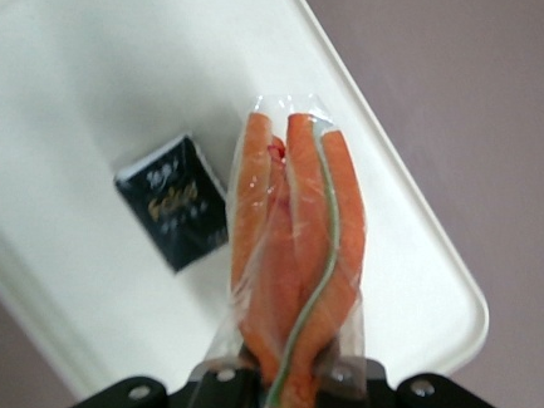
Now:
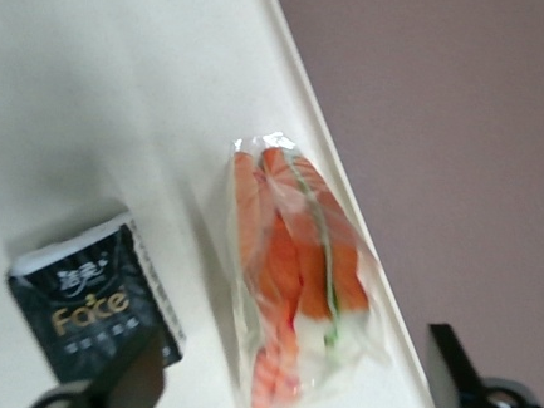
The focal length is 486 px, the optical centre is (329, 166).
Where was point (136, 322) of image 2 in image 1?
[206, 204]
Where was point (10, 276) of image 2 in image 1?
[117, 181]
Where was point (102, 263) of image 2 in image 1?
[175, 163]
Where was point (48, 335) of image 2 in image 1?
[148, 220]
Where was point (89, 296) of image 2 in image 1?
[170, 189]
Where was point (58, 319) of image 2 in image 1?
[153, 207]
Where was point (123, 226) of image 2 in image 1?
[186, 137]
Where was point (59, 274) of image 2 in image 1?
[148, 175]
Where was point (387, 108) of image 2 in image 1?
[380, 20]
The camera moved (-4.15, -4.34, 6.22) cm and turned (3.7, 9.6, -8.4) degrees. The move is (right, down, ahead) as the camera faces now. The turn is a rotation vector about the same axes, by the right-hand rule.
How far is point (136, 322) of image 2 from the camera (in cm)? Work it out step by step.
Match in image 1: (206, 204)
Lens distortion: small
Corrected for the turn = (206, 204) rotated by (-3.7, -9.6, 8.4) degrees = (107, 213)
Shift in y = 213 - 322 = -109 px
Pixels from centre = 213 - 166 = 47 px
Depth = (focal length * move down - pixels from centre * move ahead) / shift = (486 * (-4.34) - 47 * 6.22) / (-109) = (-2109.24 - 292.34) / (-109) = -2401.58 / (-109) = 22.0 cm
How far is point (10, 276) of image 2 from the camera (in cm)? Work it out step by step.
Match in image 1: (117, 181)
Lens distortion: small
Corrected for the turn = (117, 181) rotated by (-3.7, -9.6, 8.4) degrees = (9, 175)
Shift in y = 175 - 276 = -101 px
Pixels from centre = 175 - 166 = 9 px
Depth = (focal length * move down - pixels from centre * move ahead) / shift = (486 * (-4.34) - 9 * 6.22) / (-101) = (-2109.24 - 55.98) / (-101) = -2165.22 / (-101) = 21.4 cm
